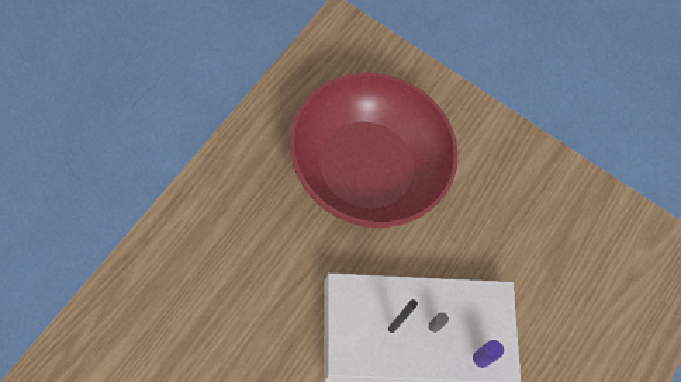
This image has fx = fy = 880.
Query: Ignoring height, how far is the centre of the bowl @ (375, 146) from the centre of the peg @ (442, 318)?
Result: 10.7 centimetres
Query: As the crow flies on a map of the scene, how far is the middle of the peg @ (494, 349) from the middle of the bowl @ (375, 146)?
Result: 13.2 centimetres
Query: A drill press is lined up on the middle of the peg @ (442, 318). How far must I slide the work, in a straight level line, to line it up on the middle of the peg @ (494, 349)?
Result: 3.1 centimetres
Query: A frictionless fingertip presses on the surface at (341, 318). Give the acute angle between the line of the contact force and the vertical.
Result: 0 deg
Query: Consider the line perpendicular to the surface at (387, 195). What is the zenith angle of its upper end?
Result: 1 deg
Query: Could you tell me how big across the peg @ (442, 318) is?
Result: 0.7 centimetres
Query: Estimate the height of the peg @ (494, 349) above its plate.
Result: 2.1 centimetres
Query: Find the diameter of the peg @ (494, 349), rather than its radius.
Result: 1.0 centimetres
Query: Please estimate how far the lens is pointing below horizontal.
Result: 65 deg
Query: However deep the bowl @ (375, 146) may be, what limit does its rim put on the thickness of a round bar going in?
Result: 9.3 centimetres
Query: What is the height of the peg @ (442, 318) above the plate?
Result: 1.6 centimetres
